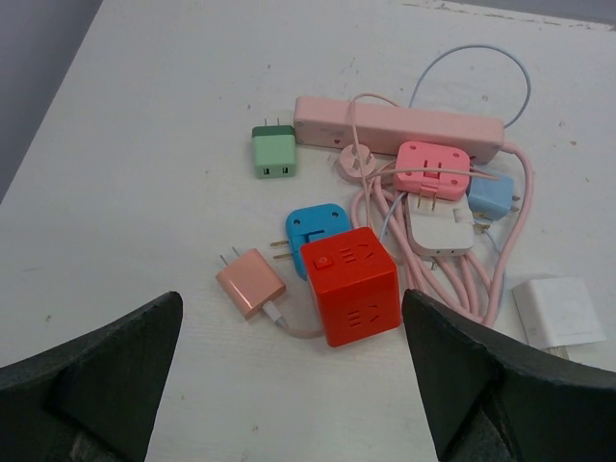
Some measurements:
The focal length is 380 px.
1. Find the depth of the spot at pixel 566,206.
38.1 cm
2. What depth does the camera see the spot at pixel 402,171 at?
33.4 cm
3. Camera-to-spot at pixel 274,107 range?
40.5 cm
4. From the camera, how far is the spot at pixel 30,401?
6.7 cm
5. What's the distance between the spot at pixel 274,107 and the spot at pixel 428,37?
22.4 cm
